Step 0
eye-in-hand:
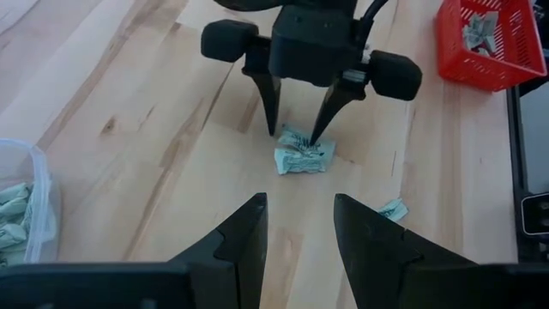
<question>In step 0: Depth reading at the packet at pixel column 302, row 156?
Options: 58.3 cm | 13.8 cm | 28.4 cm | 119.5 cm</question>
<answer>28.4 cm</answer>
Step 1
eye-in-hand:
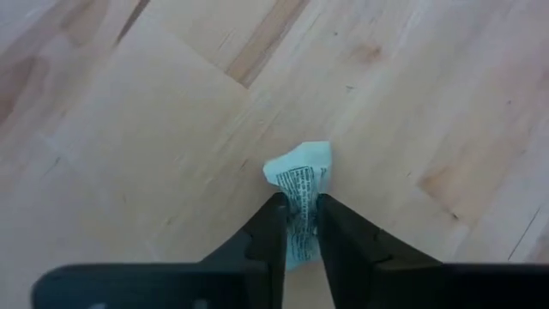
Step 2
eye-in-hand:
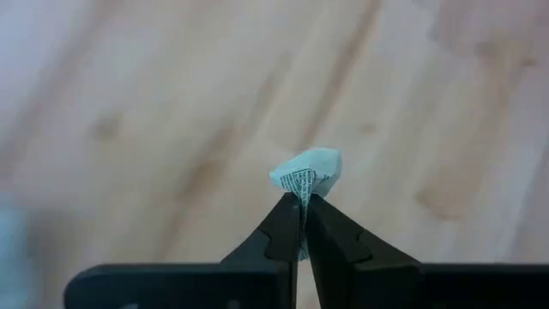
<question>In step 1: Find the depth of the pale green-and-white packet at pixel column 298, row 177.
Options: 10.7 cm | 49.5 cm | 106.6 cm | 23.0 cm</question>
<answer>10.7 cm</answer>
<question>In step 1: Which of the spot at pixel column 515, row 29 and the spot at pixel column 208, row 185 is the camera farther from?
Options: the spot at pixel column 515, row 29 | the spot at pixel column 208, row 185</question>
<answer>the spot at pixel column 515, row 29</answer>
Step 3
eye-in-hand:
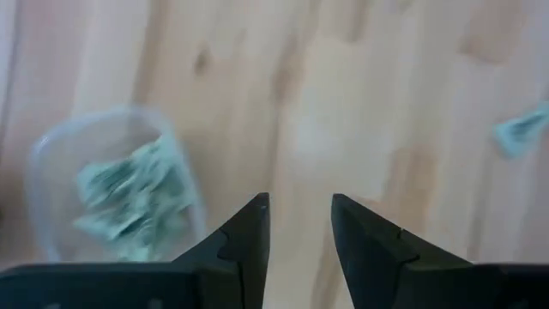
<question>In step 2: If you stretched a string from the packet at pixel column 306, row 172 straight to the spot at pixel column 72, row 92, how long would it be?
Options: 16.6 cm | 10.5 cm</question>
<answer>16.6 cm</answer>
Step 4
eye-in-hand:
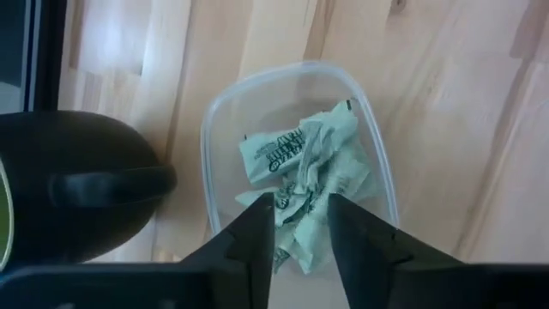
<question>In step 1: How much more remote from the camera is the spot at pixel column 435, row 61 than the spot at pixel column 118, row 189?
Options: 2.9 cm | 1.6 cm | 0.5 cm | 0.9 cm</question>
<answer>2.9 cm</answer>
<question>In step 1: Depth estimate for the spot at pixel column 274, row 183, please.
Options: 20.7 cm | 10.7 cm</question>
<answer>10.7 cm</answer>
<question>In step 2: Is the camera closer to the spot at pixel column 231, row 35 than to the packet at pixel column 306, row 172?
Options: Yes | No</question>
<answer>No</answer>
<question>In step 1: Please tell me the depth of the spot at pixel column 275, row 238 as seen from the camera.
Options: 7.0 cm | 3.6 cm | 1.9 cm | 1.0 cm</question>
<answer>7.0 cm</answer>
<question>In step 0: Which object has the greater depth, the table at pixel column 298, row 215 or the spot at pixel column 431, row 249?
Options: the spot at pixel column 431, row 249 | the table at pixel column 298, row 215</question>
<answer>the table at pixel column 298, row 215</answer>
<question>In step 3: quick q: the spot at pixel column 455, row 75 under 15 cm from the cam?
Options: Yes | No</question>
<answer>No</answer>
